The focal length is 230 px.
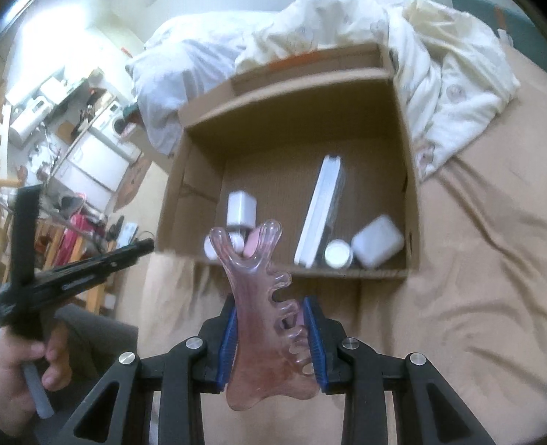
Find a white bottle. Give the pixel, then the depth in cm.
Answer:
(241, 208), 28.5 cm

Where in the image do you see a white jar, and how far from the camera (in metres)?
(337, 254), 0.206 metres

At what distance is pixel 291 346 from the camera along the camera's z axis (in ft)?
0.360

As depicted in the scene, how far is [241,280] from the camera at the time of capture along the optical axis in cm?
12.1

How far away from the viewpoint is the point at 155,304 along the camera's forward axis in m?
0.335

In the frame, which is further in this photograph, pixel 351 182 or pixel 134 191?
pixel 134 191

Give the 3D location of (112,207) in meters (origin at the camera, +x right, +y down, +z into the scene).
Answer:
(-1.833, -0.213, 2.106)

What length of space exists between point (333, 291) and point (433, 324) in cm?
11.5

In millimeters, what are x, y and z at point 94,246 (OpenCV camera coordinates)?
(-1281, 139, 1247)

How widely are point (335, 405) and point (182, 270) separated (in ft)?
0.970

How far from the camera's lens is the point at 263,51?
0.379 metres

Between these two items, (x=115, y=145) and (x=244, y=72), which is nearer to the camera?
(x=244, y=72)

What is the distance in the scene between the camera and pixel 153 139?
0.517m

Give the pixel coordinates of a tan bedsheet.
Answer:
[478, 283]

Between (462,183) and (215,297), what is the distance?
363mm

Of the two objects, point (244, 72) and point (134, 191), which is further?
point (134, 191)

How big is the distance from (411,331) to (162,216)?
0.311m

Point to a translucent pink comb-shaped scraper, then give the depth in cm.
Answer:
[260,305], 11.7 cm

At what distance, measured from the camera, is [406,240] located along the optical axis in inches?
7.88

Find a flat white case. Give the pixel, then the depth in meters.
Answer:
[321,209], 0.228 meters

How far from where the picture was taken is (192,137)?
0.304 m

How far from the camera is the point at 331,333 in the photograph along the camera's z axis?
0.274ft

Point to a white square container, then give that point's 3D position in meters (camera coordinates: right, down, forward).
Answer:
(376, 240), at (0.105, 0.017, 0.214)
